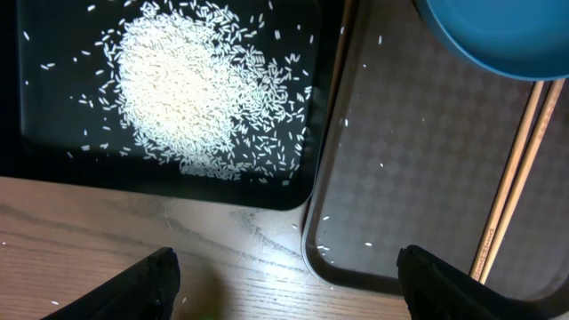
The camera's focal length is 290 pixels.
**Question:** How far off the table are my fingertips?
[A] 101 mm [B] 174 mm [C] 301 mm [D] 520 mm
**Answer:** B

